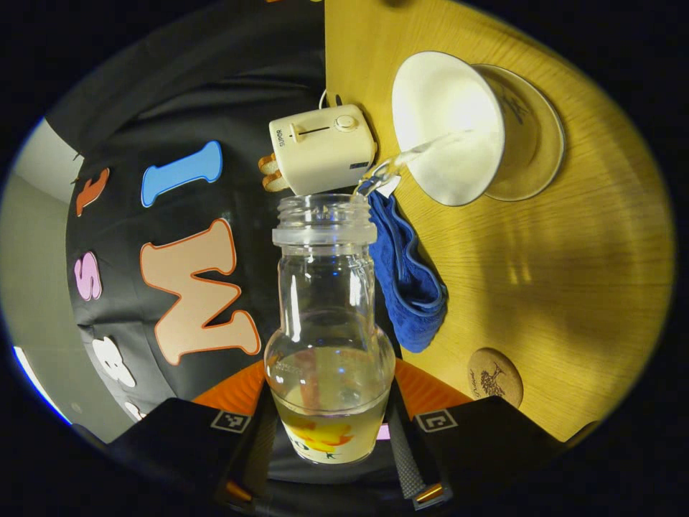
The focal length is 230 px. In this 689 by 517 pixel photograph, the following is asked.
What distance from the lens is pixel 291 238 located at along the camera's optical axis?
79 mm

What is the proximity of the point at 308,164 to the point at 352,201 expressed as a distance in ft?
1.072

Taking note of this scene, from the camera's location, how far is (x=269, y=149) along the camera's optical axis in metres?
0.574

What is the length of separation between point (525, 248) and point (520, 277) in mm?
28

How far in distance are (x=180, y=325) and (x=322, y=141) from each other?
60.0 cm

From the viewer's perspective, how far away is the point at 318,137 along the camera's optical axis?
1.095ft

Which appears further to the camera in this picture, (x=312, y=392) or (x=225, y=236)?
(x=225, y=236)

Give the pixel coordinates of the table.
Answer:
[563,287]

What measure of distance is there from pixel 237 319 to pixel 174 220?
14.53 inches

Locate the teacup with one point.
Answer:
(447, 125)

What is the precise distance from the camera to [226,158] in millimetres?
555

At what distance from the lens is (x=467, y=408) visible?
62 millimetres

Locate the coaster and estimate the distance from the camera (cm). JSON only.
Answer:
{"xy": [495, 376], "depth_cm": 17.8}

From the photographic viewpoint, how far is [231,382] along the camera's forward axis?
0.088 metres

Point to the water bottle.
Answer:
(328, 317)

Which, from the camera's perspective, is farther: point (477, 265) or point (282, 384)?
point (477, 265)

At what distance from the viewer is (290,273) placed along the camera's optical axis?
8.1 centimetres

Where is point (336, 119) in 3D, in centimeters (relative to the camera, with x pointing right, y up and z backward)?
(-1.0, 26.7, -32.4)

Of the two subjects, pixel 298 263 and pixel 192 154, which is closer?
pixel 298 263

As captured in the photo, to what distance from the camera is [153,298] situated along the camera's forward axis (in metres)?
0.478

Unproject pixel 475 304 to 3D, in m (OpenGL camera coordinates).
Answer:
(0.146, -0.057, -0.221)
